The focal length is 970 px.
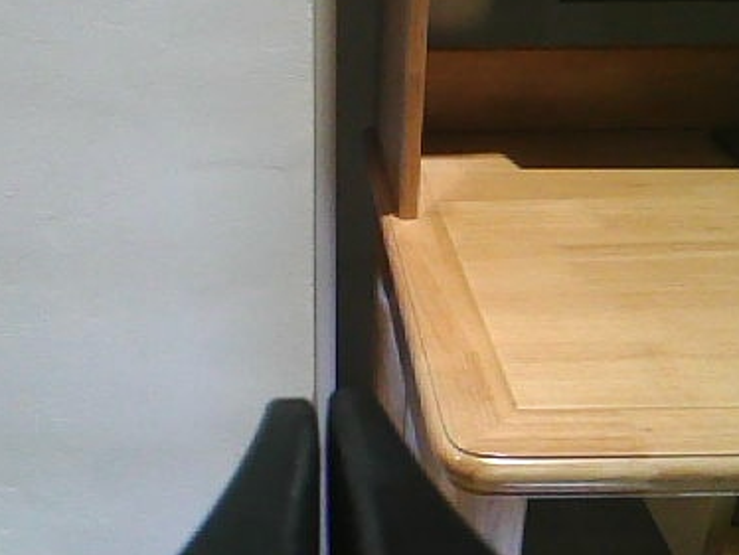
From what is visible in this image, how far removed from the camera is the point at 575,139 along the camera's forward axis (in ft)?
3.01

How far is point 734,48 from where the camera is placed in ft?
3.02

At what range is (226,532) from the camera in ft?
0.28

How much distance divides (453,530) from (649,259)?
62.2 centimetres

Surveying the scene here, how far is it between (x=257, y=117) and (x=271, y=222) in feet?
0.27

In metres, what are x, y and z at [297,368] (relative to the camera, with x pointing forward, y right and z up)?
(0.791, -0.058, -0.073)

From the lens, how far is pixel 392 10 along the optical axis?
28.02 inches

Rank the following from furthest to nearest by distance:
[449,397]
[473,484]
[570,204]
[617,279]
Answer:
[570,204] → [617,279] → [449,397] → [473,484]

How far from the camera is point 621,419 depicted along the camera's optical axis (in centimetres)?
51.1

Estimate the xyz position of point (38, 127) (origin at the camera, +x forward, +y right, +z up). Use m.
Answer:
(0.688, -0.237, 0.108)

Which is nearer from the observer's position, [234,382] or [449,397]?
[449,397]

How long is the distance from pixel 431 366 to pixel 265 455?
1.487 ft

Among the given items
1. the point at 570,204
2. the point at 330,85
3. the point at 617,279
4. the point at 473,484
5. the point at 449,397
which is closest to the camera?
the point at 473,484

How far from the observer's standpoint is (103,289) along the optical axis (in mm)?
747

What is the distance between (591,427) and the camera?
1.650 ft

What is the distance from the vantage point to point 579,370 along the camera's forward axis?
1.810 feet

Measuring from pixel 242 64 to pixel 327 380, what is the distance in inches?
11.01

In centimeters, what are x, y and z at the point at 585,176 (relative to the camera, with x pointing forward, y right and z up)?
(82.9, 18.1, 8.5)

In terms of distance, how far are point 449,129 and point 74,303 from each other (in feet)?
1.28

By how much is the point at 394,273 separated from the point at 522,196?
16.1 centimetres

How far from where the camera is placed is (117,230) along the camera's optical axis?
2.383ft

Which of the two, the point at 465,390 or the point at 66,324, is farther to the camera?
the point at 66,324

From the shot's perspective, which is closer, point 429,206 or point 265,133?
point 265,133
